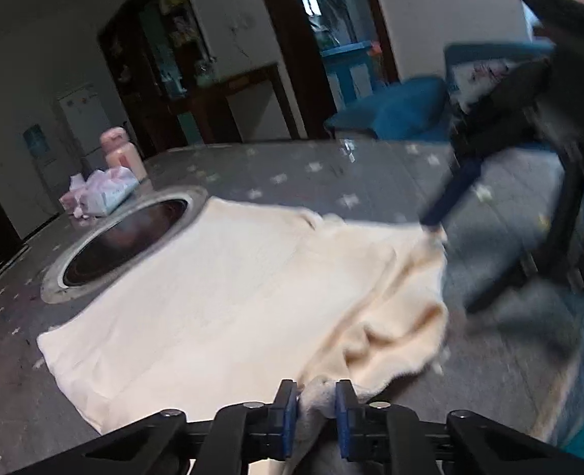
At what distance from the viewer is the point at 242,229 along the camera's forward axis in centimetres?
41.4

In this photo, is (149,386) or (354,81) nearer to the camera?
(149,386)

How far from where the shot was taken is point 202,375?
0.220m

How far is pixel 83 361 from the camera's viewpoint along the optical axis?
292 millimetres

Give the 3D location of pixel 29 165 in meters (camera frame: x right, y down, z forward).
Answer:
(-3.316, -1.054, 3.927)

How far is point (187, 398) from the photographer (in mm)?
207

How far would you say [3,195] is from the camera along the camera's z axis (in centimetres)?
373.4

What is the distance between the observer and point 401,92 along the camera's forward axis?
4.886 feet

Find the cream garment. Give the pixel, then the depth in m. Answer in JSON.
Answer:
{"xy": [232, 296], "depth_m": 0.308}

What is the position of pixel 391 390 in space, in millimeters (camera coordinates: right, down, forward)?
(53, 81, 186)

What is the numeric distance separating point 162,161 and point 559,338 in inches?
40.05

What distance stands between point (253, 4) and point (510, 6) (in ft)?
5.821

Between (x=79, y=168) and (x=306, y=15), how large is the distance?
331.7 cm

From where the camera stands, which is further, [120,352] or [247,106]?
[247,106]

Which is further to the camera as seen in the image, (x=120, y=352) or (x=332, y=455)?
(x=120, y=352)

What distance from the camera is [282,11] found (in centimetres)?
236.6

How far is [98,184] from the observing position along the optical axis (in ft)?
2.415

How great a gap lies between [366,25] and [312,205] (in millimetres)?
4125
